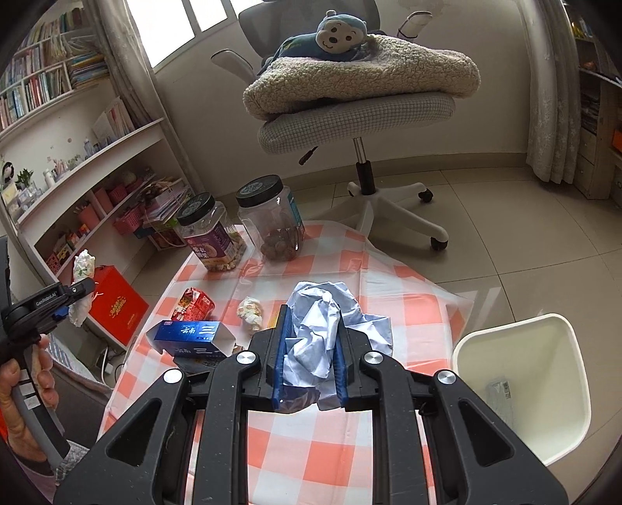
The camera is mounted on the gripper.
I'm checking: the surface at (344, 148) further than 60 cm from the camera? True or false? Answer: True
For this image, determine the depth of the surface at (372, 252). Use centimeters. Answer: 47 cm
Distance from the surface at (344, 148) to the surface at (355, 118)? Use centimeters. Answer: 84 cm
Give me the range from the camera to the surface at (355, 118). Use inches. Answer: 16 in
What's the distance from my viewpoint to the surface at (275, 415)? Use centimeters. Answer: 27 cm
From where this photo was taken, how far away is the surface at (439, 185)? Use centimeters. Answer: 102 cm
